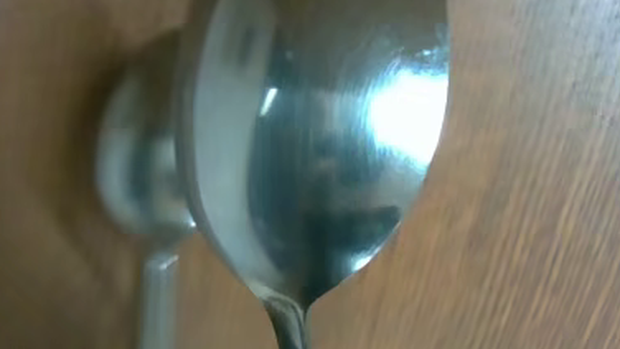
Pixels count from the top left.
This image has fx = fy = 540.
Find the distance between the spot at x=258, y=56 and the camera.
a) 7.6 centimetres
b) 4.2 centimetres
a

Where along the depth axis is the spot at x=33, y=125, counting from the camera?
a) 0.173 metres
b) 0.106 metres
a

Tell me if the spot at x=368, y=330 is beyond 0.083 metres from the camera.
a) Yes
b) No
a

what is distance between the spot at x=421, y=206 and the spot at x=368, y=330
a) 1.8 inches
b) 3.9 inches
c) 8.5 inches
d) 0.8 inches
a

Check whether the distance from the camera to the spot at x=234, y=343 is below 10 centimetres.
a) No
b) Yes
a

